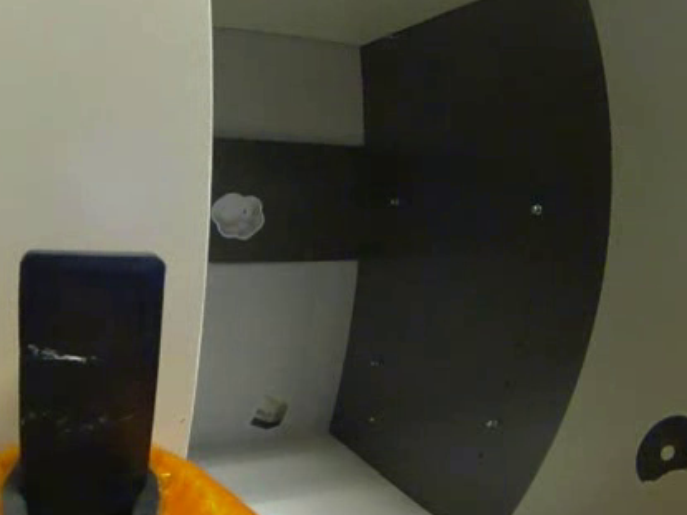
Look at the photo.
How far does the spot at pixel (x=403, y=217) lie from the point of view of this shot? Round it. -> about 45 centimetres
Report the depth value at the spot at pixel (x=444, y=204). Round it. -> about 40 centimetres
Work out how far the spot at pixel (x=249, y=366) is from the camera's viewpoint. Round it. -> about 48 centimetres
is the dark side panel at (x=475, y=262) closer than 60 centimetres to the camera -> yep
